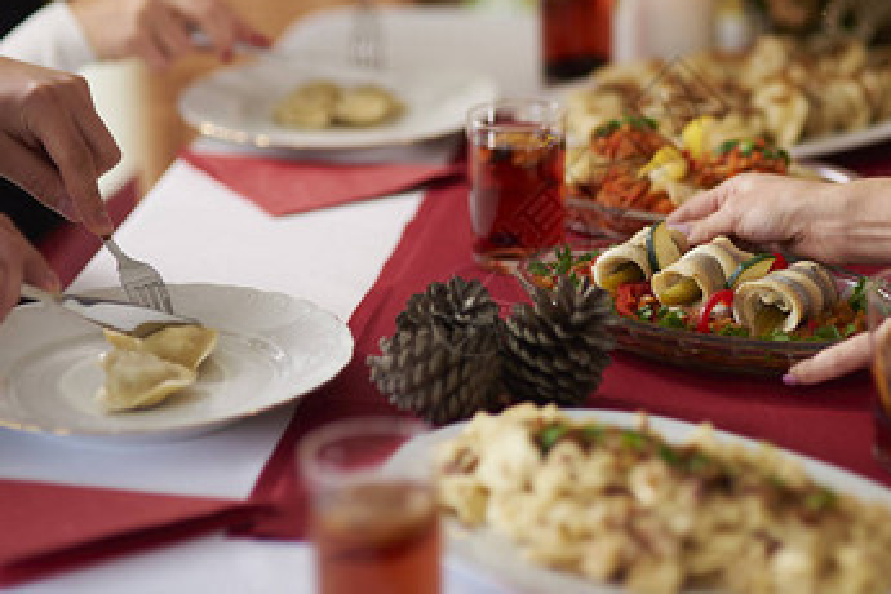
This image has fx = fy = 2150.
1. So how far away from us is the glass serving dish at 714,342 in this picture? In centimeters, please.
Somewhere near 132.7 centimeters.
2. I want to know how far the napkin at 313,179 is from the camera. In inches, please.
Somewhere near 67.0 inches.
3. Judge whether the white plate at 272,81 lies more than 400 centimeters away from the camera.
no
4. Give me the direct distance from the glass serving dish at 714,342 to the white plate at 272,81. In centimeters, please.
Around 70.3 centimeters.
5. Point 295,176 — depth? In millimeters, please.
Looks like 1704 millimeters.
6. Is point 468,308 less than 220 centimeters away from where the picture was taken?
yes
